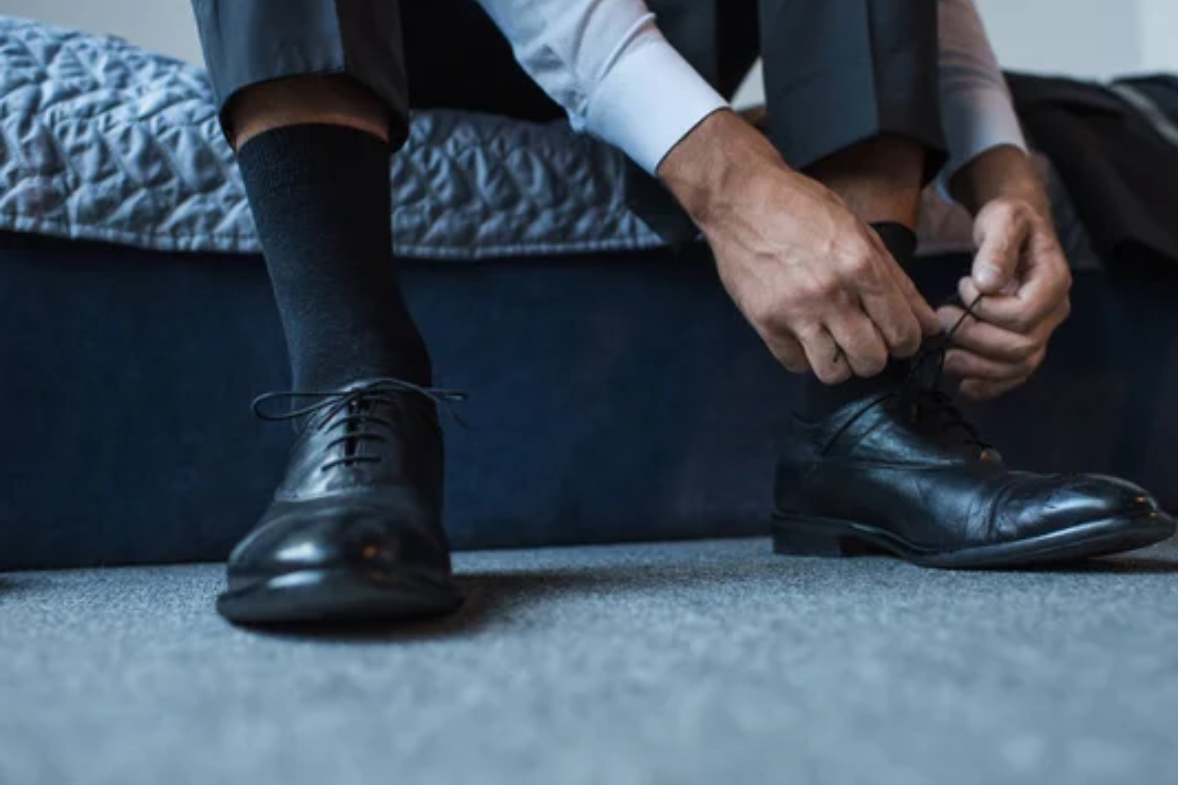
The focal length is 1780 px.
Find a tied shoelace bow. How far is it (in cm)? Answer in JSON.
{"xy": [352, 414], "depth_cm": 98.8}
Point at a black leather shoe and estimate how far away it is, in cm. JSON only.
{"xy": [942, 489], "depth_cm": 110.5}
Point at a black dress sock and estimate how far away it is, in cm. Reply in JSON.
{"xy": [332, 255], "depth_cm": 101.0}
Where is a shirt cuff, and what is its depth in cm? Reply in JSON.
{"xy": [650, 102], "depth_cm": 112.6}
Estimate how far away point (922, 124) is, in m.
1.16
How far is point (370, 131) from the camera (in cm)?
104.2
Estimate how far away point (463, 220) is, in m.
1.41
